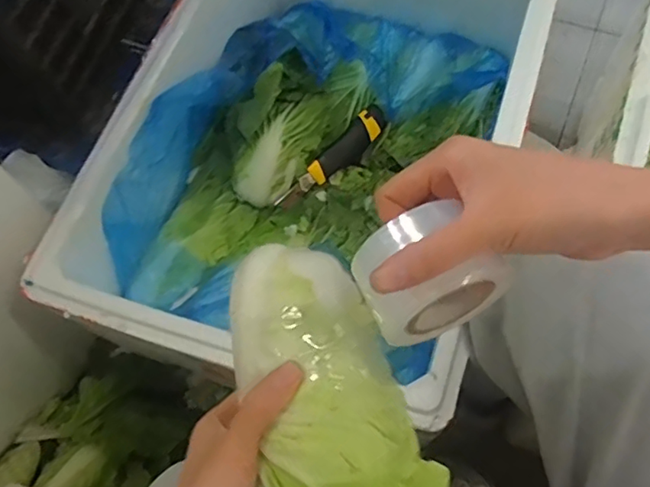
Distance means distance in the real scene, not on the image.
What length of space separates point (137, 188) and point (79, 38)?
28.5cm

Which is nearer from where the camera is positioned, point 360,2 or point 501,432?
point 501,432

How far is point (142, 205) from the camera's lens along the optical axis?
695 mm

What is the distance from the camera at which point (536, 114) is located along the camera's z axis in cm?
94.7

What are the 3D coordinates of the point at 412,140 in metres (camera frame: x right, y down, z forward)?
(0.120, -0.141, 0.776)

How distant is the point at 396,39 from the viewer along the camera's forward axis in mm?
796

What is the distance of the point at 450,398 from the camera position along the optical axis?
0.502 m

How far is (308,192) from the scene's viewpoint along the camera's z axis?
0.748m

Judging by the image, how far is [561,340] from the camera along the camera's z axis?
0.381 meters

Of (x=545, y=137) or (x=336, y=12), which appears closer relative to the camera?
(x=336, y=12)

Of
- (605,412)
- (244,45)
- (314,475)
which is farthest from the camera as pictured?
(244,45)

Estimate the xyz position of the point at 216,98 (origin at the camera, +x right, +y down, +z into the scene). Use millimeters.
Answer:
(-139, -186, 733)

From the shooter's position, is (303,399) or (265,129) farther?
(265,129)

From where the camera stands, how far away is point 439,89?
74.4cm

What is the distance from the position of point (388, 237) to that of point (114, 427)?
559 mm

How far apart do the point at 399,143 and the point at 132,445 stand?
0.507m

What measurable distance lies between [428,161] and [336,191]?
1.653ft

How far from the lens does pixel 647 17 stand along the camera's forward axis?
0.651m

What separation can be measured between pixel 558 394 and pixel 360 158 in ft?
1.520

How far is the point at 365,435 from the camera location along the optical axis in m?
0.268

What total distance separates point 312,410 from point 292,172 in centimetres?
50.1

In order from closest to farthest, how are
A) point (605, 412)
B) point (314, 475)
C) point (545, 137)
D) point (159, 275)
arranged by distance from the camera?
point (314, 475), point (605, 412), point (159, 275), point (545, 137)

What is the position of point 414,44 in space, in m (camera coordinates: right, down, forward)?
(0.124, -0.276, 0.782)
